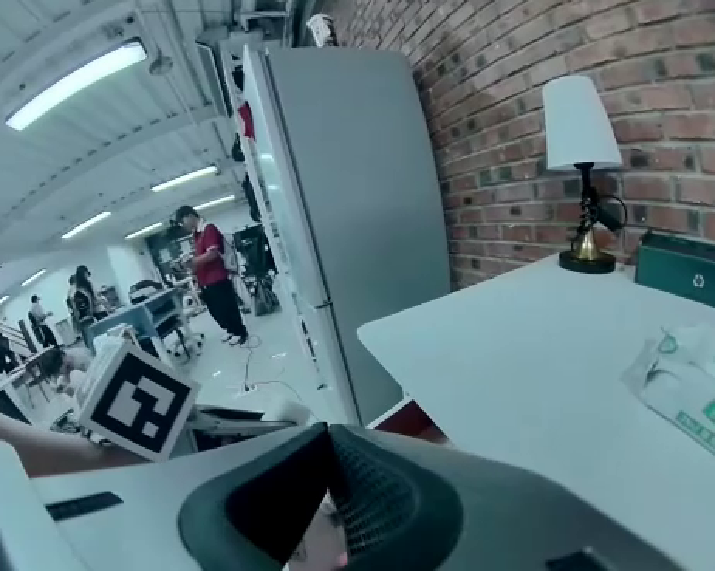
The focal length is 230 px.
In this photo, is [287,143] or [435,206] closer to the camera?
[287,143]

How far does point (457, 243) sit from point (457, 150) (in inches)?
14.30

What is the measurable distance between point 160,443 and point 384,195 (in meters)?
0.808

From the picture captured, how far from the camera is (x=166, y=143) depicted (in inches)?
104.25

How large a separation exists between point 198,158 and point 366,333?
4.779 m

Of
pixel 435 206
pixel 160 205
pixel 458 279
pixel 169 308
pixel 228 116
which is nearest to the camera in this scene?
pixel 435 206

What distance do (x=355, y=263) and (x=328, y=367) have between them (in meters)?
0.413

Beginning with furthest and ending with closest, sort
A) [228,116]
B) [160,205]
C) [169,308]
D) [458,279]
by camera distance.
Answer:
[160,205] → [228,116] → [169,308] → [458,279]

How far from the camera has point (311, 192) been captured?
2.182 feet

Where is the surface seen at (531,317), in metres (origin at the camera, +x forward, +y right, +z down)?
(0.311, 0.259, 0.043)

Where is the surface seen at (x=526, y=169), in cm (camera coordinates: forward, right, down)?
(59.4, 50.1, -34.3)

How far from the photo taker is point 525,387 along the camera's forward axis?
0.638ft

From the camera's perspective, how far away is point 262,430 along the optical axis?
0.183m

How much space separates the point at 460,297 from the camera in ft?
1.407

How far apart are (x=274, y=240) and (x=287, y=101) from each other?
69.1 cm

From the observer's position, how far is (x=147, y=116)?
1.983 metres

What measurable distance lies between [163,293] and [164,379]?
7.997 feet

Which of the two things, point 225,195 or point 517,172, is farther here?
point 225,195

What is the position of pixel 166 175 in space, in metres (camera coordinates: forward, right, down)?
(3.212, -3.332, -2.080)

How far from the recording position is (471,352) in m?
0.271

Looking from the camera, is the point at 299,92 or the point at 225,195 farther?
the point at 225,195

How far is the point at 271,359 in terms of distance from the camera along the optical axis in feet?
6.239

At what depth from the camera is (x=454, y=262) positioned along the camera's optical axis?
1.008 metres
